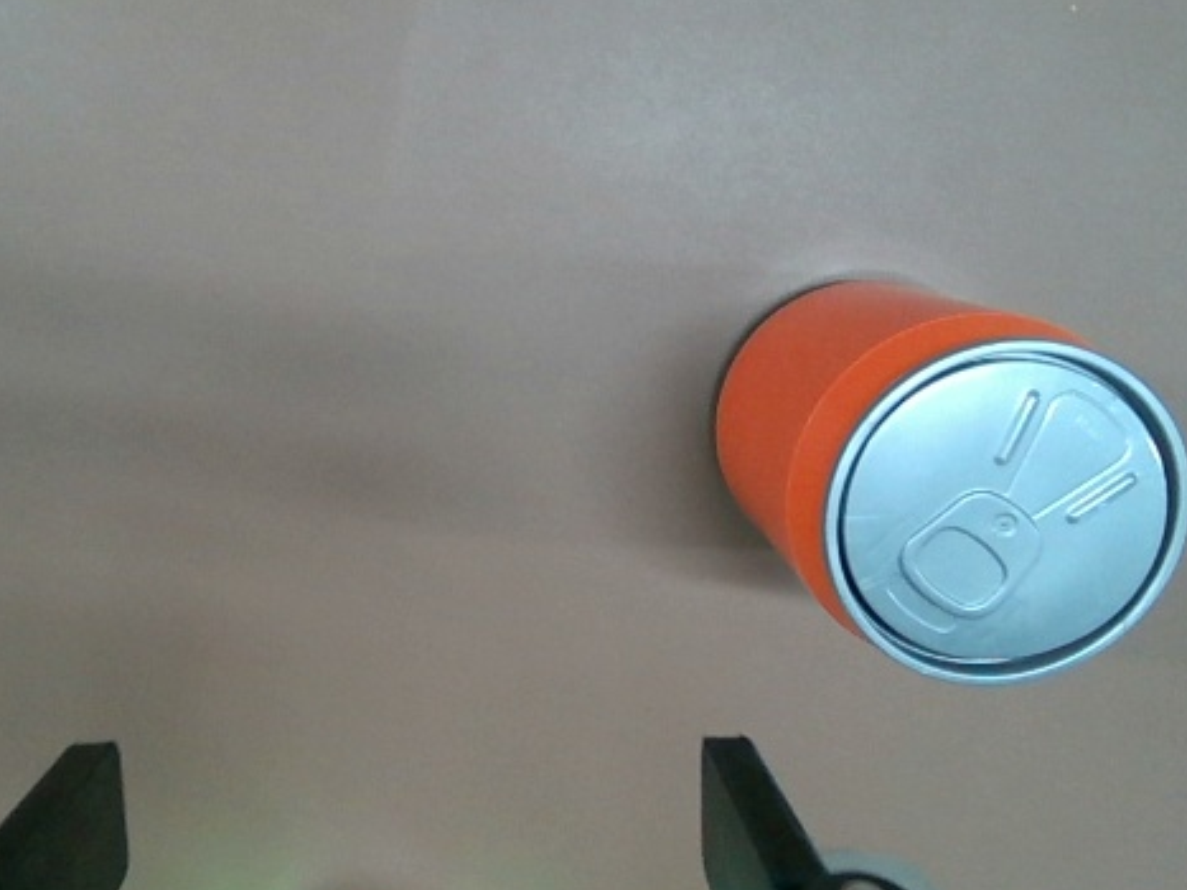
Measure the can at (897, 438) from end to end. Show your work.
Physical size: about 25.7 cm
Edges: (746, 338), (1150, 607)
Size in the image = sqrt((1150 - 746)^2 + (607 - 338)^2) = 485 px
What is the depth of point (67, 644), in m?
0.71
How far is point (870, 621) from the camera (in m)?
0.47
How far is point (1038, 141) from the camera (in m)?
0.61
